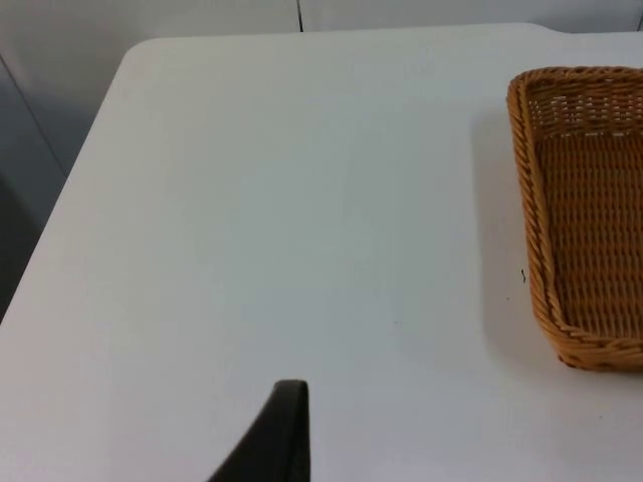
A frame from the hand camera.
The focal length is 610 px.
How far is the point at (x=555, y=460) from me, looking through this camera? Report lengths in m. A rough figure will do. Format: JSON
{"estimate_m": 0.39}
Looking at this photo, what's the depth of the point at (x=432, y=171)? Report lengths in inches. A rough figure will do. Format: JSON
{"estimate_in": 22}
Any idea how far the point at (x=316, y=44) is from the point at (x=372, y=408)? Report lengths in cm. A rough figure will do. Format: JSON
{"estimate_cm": 46}
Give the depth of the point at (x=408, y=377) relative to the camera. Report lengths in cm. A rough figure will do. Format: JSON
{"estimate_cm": 43}
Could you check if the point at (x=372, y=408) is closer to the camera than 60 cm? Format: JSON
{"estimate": true}
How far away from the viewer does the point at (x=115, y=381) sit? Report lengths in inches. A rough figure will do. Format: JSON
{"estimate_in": 17}
